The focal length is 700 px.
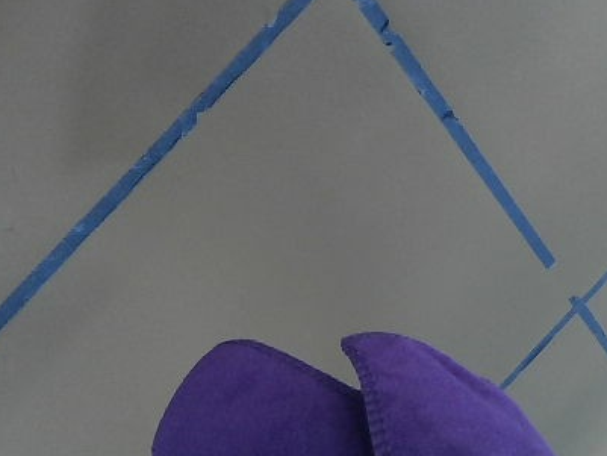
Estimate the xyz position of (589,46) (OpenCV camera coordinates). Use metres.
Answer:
(0.190, -0.121, 0.468)

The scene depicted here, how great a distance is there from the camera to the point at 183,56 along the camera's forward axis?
33.4 cm

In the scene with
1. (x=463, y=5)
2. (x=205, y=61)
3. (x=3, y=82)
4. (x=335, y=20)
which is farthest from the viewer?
(x=463, y=5)

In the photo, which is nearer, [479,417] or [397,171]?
[479,417]

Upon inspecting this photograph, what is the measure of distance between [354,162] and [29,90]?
0.187 meters

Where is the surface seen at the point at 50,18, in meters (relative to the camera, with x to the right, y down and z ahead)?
(-0.108, -0.089, 0.298)

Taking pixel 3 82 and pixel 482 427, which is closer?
pixel 482 427

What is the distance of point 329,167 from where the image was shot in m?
0.408

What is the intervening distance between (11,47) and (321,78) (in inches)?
6.16

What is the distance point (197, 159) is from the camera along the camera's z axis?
0.364m

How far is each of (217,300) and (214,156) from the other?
0.092m

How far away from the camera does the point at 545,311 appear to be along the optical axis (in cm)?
59.0

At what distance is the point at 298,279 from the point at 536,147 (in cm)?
19.3

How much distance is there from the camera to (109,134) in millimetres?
334

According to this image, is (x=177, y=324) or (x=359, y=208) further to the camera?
(x=359, y=208)

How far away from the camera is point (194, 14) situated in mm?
327

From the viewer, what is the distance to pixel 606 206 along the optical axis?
22.15 inches

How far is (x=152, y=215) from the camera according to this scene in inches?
14.40

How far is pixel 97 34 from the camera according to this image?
31.0 centimetres

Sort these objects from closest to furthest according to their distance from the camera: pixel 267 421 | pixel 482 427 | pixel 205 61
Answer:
pixel 482 427
pixel 267 421
pixel 205 61

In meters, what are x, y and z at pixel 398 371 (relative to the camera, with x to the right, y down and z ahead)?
(0.027, 0.040, 0.199)

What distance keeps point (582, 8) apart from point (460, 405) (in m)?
0.345

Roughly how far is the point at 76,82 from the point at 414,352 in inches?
7.89
